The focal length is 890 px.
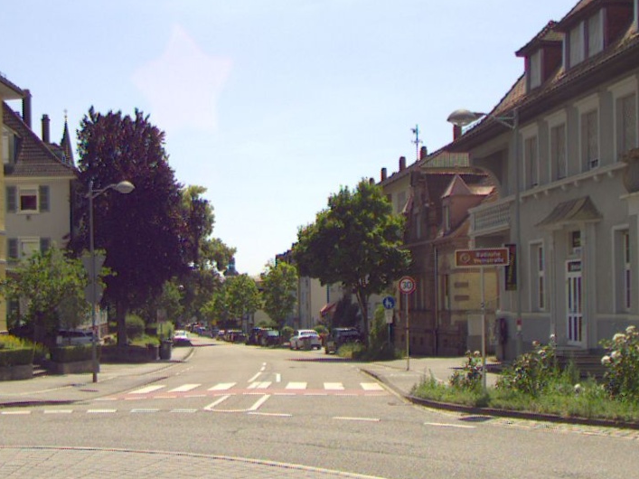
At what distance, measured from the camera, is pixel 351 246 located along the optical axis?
152ft

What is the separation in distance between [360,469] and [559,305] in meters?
21.0

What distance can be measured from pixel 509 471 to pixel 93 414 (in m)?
7.05

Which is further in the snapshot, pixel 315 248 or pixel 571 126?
pixel 315 248

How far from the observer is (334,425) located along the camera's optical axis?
1292 centimetres

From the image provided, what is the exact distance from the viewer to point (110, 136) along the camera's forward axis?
4971 centimetres

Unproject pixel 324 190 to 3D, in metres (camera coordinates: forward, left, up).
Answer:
(47.95, -0.06, 2.44)

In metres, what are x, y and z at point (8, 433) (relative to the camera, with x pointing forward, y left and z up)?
(11.16, 4.10, -2.45)

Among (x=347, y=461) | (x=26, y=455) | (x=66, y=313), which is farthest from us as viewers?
(x=66, y=313)

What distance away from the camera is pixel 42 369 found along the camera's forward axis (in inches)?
1092

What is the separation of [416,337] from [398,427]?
35248mm

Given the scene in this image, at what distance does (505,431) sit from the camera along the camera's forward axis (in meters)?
12.9

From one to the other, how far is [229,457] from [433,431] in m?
3.88

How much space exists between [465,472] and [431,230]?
37.0 meters

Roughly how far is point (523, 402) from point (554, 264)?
1442cm

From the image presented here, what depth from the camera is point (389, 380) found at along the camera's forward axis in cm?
2332

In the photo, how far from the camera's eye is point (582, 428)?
1331cm

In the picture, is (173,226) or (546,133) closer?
(546,133)

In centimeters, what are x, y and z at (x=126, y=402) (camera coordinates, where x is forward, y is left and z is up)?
(1584, 354, -287)

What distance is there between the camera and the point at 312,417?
14.1 meters

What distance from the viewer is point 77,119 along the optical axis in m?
50.8

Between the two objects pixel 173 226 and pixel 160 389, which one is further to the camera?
pixel 173 226

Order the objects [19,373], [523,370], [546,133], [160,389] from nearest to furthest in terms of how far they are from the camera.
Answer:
[523,370], [160,389], [19,373], [546,133]
